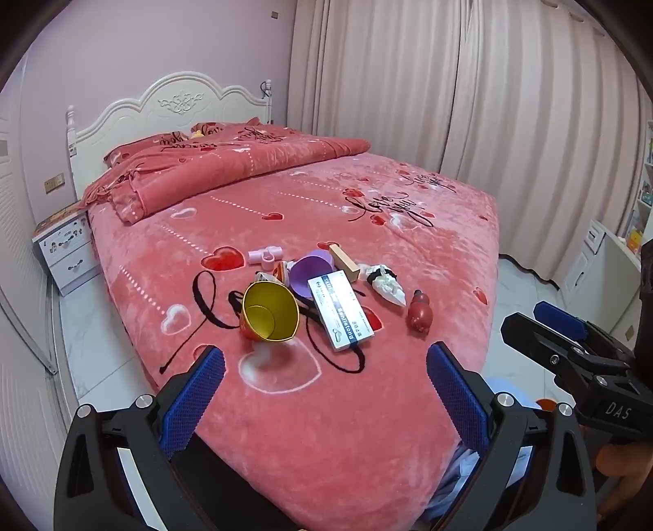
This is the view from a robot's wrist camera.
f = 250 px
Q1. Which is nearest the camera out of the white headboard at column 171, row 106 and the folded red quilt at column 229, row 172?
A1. folded red quilt

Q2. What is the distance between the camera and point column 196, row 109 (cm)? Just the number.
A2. 150

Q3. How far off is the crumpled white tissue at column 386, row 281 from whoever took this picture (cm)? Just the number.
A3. 41

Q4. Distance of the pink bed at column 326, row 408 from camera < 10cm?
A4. nope

